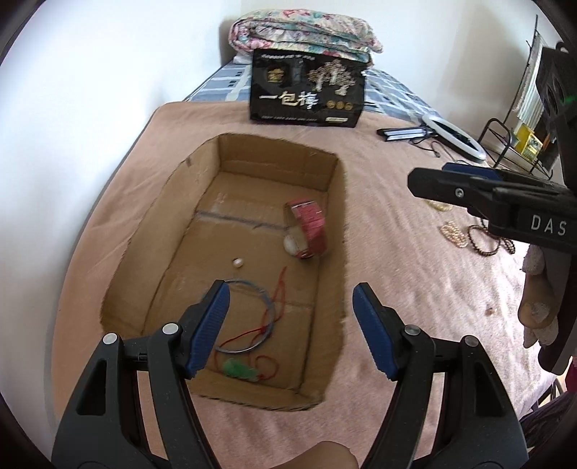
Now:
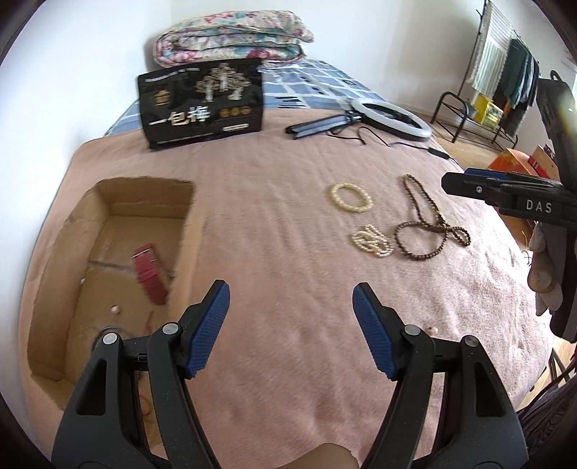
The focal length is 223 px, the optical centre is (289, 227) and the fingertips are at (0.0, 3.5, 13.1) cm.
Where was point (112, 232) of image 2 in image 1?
[226, 187]
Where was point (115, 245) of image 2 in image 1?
[230, 199]
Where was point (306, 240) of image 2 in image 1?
[411, 224]
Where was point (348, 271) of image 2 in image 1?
[442, 253]
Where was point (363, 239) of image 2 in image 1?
[448, 231]
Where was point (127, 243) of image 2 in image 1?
[247, 200]
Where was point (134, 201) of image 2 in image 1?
[259, 162]
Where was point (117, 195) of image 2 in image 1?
[240, 152]
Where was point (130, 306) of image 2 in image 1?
[254, 261]
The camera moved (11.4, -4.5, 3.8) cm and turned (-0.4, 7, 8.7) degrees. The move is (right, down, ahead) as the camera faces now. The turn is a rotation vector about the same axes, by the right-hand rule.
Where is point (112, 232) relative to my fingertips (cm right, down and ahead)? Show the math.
Match in image 1: (226, 187)
Lens distortion: too large to triangulate
Estimated depth ≈ 22.7 cm
Right of the camera ≈ -23.5 cm
Down from the camera ≈ 0.7 cm
Offset = (right, down, depth) − fingertips = (-23.5, 0.7, 22.7) − (0.0, 3.5, 13.1) = (-23.5, -2.8, 9.6) cm
If I closed now, would that point be between the fingertips? no
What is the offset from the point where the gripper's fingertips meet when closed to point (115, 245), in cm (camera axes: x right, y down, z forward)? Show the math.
Match in image 1: (230, 199)
Lens distortion: too large to triangulate
Estimated depth ≈ 21.8 cm
Right of the camera ≈ -22.0 cm
Down from the camera ≈ 2.3 cm
Offset = (right, down, depth) − fingertips = (-22.0, 2.3, 21.8) − (0.0, 3.5, 13.1) = (-22.0, -1.2, 8.7) cm
If I closed now, would that point be between the fingertips? no
